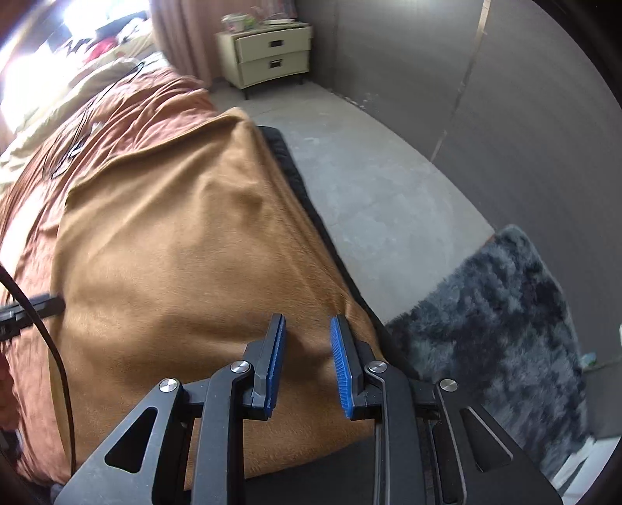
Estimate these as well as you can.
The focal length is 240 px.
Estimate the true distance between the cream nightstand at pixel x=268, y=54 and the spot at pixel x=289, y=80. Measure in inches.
14.0
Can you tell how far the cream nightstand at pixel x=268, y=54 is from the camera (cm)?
95.5
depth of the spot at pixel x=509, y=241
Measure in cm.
69.9
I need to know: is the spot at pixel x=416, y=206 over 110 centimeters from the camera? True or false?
false
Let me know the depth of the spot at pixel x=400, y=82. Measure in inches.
31.0
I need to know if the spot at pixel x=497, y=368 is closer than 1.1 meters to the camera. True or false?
true
